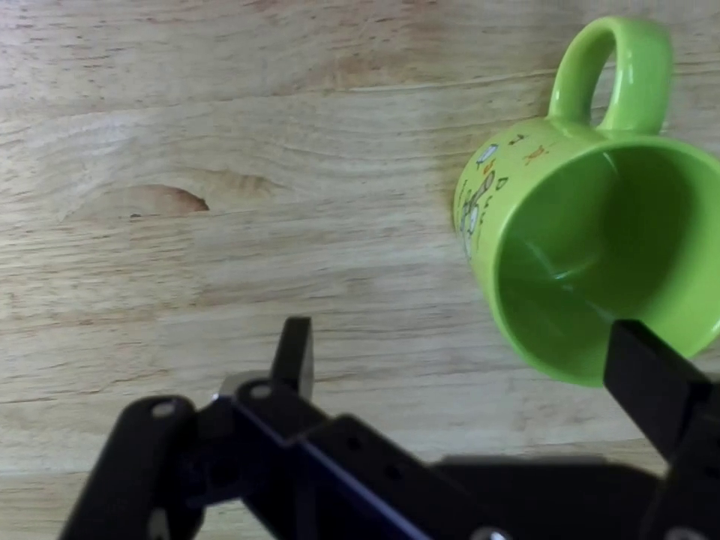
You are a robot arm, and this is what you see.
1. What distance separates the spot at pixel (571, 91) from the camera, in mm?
226 mm.
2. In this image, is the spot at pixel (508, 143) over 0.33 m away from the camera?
No
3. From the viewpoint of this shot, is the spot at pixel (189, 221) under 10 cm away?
No
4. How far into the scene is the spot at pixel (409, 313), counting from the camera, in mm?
Looks like 289 mm.
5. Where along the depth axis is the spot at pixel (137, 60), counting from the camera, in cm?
Approximately 25.1 cm.
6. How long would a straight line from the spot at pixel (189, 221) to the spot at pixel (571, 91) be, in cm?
Somewhere around 18.6 cm.
